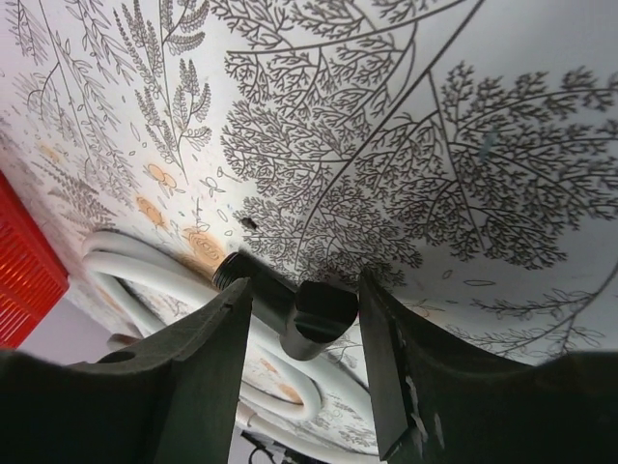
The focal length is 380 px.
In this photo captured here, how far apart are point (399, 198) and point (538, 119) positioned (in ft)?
0.14

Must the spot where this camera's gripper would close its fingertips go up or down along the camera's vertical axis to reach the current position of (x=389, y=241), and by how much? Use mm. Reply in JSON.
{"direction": "up", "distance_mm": 18}

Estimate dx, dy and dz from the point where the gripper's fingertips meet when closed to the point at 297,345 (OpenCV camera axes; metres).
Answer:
(-0.003, 0.027, 0.010)

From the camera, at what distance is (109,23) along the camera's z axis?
0.389ft

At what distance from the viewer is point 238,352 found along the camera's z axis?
0.12m

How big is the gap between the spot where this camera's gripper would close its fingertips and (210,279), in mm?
109

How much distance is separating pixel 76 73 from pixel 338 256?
0.416 feet

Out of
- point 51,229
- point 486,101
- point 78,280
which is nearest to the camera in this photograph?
point 486,101

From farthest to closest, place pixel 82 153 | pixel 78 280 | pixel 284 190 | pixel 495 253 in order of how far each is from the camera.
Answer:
pixel 78 280 > pixel 82 153 > pixel 284 190 > pixel 495 253

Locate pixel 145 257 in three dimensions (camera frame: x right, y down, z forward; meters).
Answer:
(-0.107, 0.014, 0.247)

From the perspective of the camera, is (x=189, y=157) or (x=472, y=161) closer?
(x=472, y=161)

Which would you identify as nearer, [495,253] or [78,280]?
[495,253]

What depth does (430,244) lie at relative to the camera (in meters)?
0.12

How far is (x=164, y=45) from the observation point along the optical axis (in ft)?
0.37

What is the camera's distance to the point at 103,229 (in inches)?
11.19

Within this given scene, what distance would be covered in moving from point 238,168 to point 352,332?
99 millimetres

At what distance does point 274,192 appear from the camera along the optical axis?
13.7cm

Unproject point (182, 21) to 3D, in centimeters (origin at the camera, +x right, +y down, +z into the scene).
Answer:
(-3.5, -5.9, 10.3)

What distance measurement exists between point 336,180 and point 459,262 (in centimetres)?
4.5

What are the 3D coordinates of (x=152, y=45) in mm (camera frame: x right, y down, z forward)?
(-49, -59, 116)

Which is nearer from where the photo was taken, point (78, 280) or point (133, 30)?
point (133, 30)

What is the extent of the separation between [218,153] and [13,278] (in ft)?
1.36

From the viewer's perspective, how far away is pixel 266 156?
125mm

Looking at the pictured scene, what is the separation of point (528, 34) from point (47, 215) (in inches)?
15.65

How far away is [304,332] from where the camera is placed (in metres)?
0.15

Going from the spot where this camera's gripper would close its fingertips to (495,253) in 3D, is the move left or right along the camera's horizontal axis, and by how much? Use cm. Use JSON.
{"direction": "right", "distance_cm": 5.3}

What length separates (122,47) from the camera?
0.406 feet
